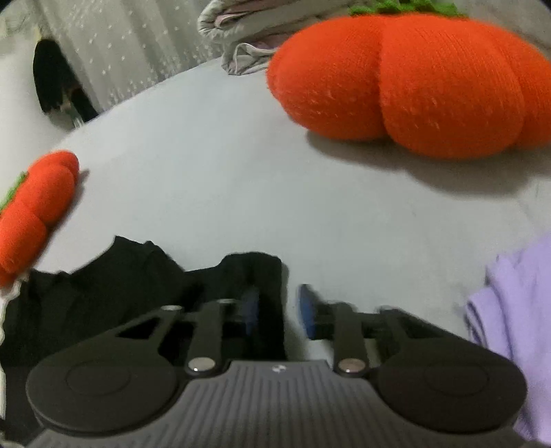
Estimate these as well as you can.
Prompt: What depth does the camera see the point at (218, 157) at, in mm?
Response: about 315 mm

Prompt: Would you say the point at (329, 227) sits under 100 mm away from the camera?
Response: no

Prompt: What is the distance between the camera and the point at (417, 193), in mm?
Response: about 189 mm

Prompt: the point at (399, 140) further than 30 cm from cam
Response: no

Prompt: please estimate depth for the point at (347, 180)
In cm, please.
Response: about 22.1 cm

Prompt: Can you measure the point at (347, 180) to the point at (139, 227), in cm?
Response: about 23.5 cm

